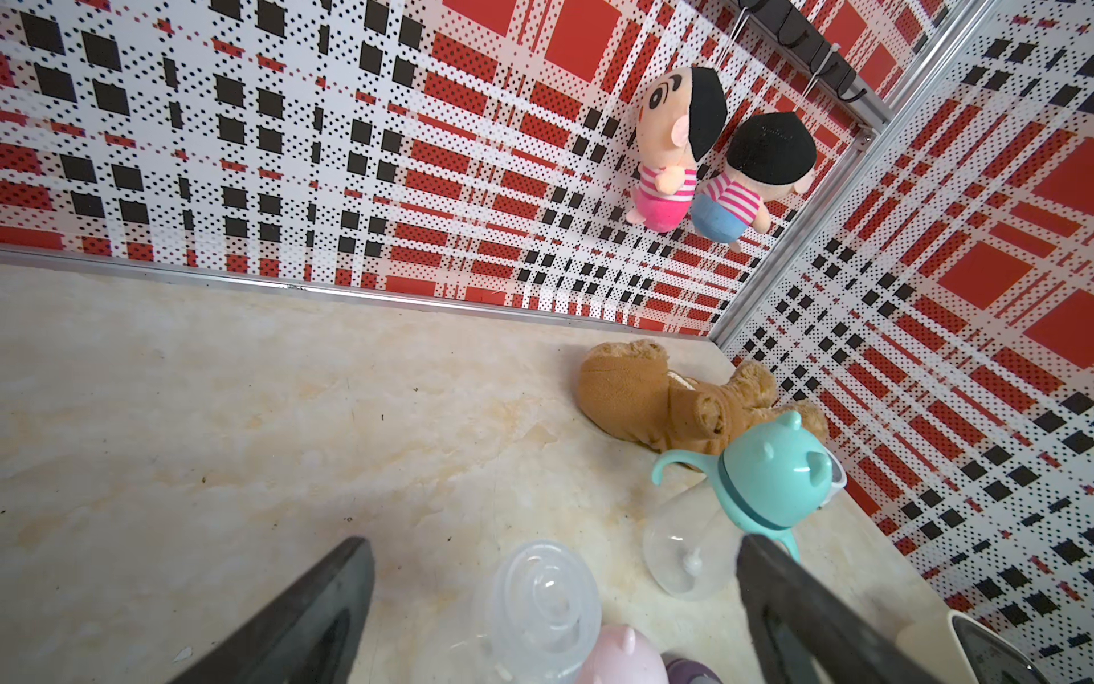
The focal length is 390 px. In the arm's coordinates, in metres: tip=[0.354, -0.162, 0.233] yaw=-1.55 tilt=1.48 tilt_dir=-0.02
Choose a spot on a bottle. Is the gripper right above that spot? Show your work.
Bottle: pixel (518, 632)
Spot straight below the gripper: below the picture
Error right in the picture ~ 0.019 m
Error up in the picture ~ 0.018 m
Picture right, in the arm's axes = (cos(yaw), sin(yaw)) = (cos(-1.55), sin(-1.55)) = (0.021, -1.000)
Picture up, in the arm's axes = (-sin(yaw), cos(yaw)) = (1.000, 0.021)
Move = error right * picture right + error up * picture up = 0.019 * (0.021, -1.000) + 0.018 * (1.000, 0.021) = (0.018, -0.019) m
New position = tip + move = (0.354, -0.162) + (0.018, -0.019) = (0.372, -0.181) m
Distance to move = sqrt(0.018**2 + (-0.019)**2) = 0.026 m
Lined up (within 0.02 m)? 0.026 >= 0.02, so no
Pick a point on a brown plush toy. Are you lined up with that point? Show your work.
Brown plush toy: pixel (651, 407)
Spot straight below the gripper: below the picture
Error right in the picture ~ 0.184 m
Error up in the picture ~ 0.275 m
Picture right, in the arm's axes = (cos(yaw), sin(yaw)) = (cos(-1.55), sin(-1.55)) = (0.021, -1.000)
Picture up, in the arm's axes = (-sin(yaw), cos(yaw)) = (1.000, 0.021)
Move = error right * picture right + error up * picture up = 0.184 * (0.021, -1.000) + 0.275 * (1.000, 0.021) = (0.279, -0.178) m
New position = tip + move = (0.354, -0.162) + (0.279, -0.178) = (0.633, -0.340) m
Distance to move = sqrt(0.279**2 + (-0.178)**2) = 0.331 m
Lined up (within 0.02 m)? 0.331 >= 0.02, so no
